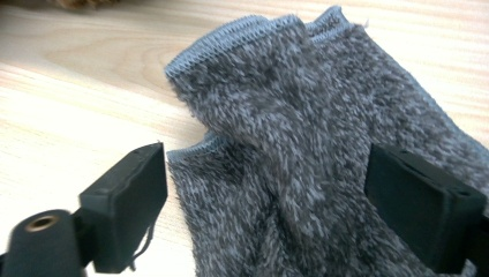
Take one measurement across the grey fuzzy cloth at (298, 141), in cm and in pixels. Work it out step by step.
Physical size ~ 13.0 cm
Opposite edges: (202, 141), (475, 141)
Size in pixels = 475 - 202 = 273 px
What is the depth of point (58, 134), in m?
0.16
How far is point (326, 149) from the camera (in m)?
0.10
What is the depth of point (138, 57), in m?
0.17
